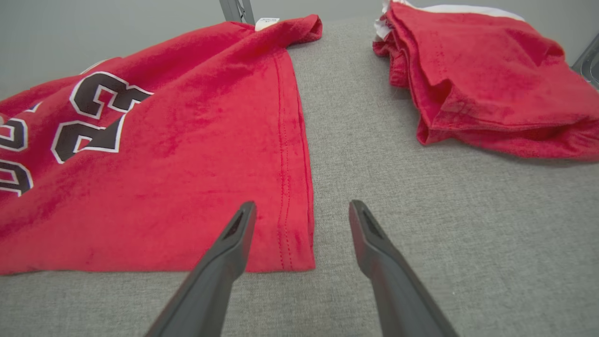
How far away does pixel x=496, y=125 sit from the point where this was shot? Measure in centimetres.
The depth is 13.0 centimetres.
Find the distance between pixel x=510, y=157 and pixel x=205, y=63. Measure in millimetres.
It comes to 244 millimetres.
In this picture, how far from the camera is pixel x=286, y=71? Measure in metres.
I'd estimate 0.222 metres.
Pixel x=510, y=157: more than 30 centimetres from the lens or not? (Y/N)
N
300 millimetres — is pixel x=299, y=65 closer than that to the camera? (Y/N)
Y
